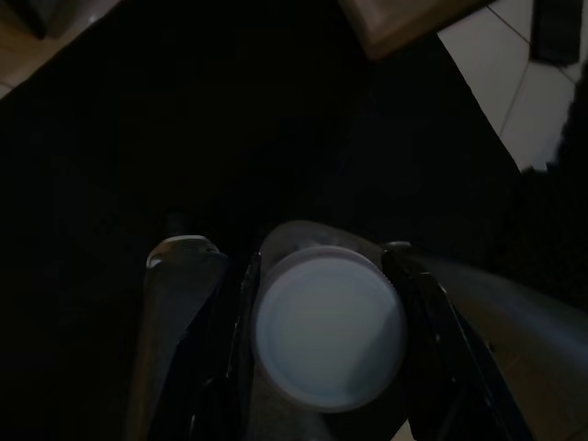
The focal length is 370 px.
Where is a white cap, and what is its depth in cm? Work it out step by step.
Position in the image: (329, 327)
Endpoints: (329, 246), (329, 412)
Span in the image = 412 − 246 = 166 px
Actual span ≈ 3.7 cm
Distance = focal length × actual span ÷ span in the image = 370 × 3.7 ÷ 166 = 8.2 cm
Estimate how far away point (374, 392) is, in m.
0.08
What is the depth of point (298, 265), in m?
0.08
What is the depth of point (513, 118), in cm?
82.2
